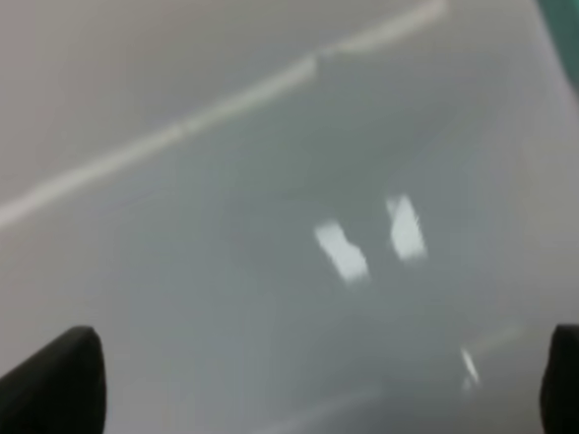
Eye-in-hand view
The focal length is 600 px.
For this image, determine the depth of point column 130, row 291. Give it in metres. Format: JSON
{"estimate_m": 1.027}
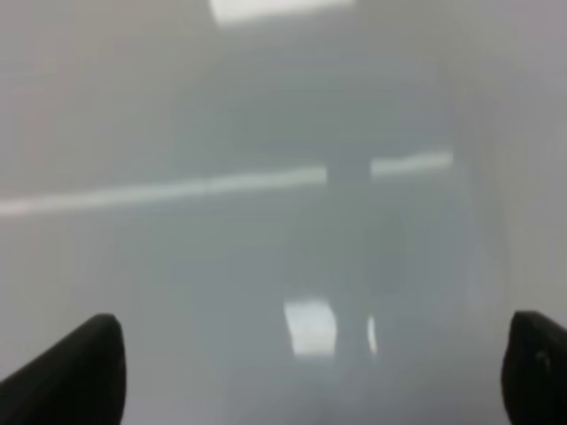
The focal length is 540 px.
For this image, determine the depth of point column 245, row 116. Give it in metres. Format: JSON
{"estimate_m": 0.557}
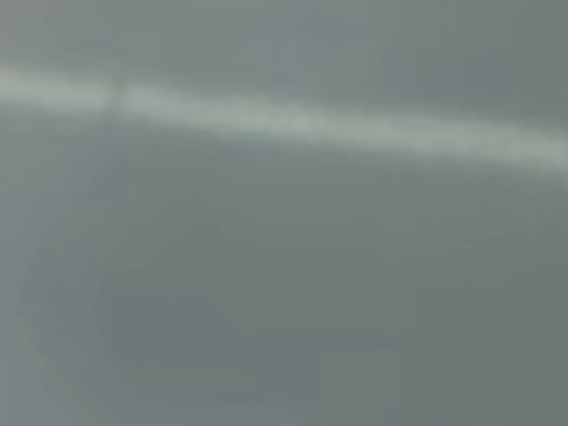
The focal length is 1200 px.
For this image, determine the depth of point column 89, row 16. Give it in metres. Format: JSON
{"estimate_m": 0.969}
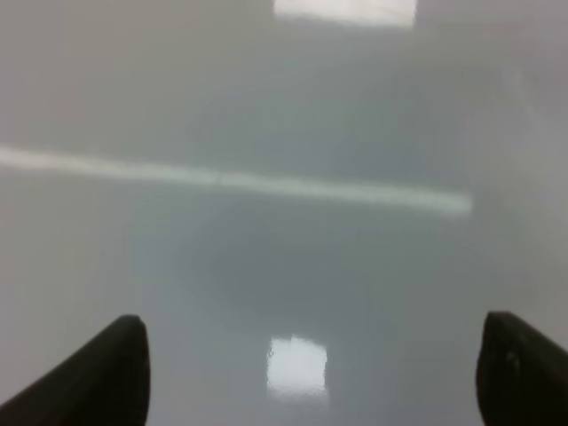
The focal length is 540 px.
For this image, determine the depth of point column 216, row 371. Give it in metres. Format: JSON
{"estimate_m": 0.902}
